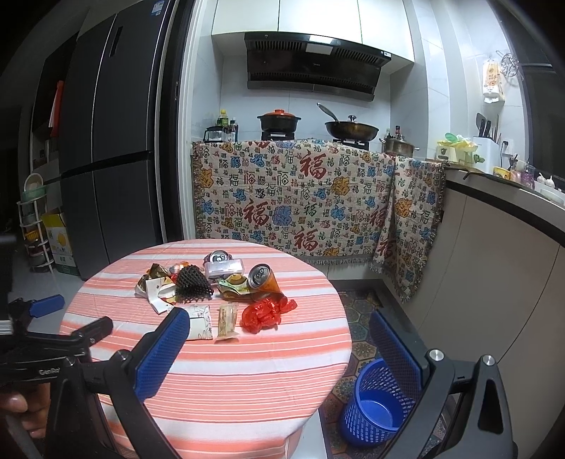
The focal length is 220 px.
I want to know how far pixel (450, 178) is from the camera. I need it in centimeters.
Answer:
60.7
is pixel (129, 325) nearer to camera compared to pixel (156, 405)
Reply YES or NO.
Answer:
NO.
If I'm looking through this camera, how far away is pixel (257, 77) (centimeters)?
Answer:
111.2
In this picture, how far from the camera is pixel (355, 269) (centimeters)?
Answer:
118.2
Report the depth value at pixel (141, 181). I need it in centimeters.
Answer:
88.0
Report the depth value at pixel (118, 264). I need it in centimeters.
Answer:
54.6
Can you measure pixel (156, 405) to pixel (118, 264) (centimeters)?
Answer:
49.5
